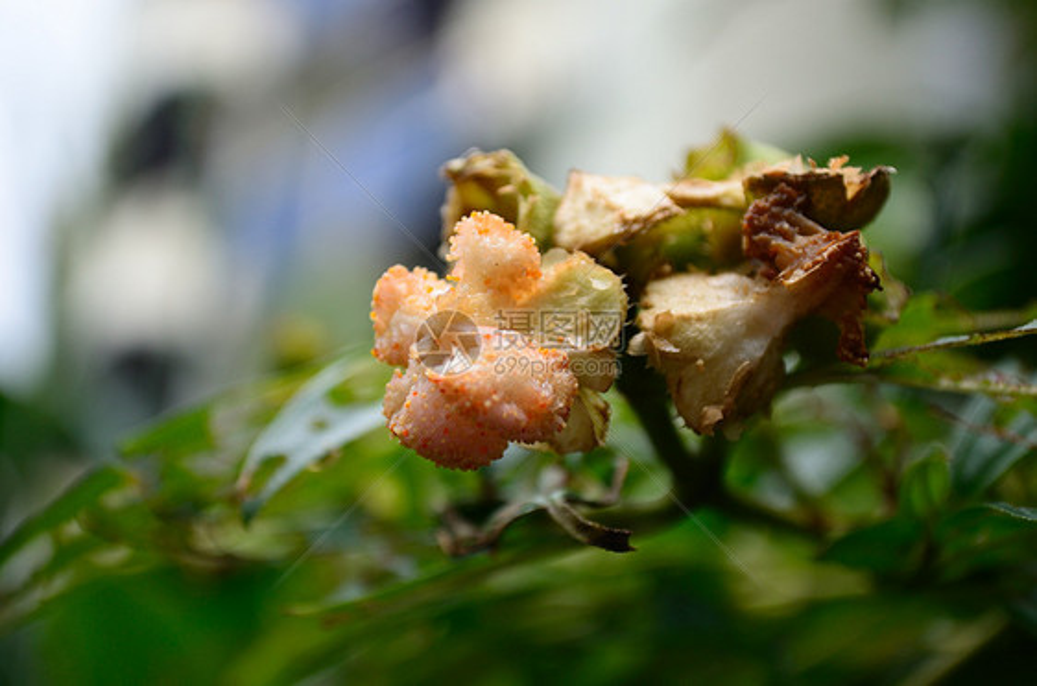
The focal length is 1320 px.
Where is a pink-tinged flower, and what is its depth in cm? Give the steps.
Pixel: (488, 356)
Edges: (412, 447), (567, 253)
Span in pixels = √((567 - 412)² + (447 - 253)²) = 248 px
Real span ≈ 2.6 cm
Distance from the camera = focal length · real span / span in pixels = 1320 · 2.6 / 248 = 13.8 cm
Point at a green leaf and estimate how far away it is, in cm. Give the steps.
Pixel: (309, 432)
Edges: (242, 495), (369, 371)
Span in pixels = √((369 - 242)² + (495 - 371)²) = 177 px
Real span ≈ 2.3 cm
Distance from the camera = focal length · real span / span in pixels = 1320 · 2.3 / 177 = 17.2 cm
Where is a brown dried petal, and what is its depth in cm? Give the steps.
Pixel: (829, 190)
Edges: (746, 177), (888, 196)
Span in pixels = √((888 - 746)² + (196 - 177)²) = 143 px
Real span ≈ 1.6 cm
Distance from the camera = focal length · real span / span in pixels = 1320 · 1.6 / 143 = 14.8 cm
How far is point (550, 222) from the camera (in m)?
0.151
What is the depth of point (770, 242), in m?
0.141
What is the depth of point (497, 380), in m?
0.131
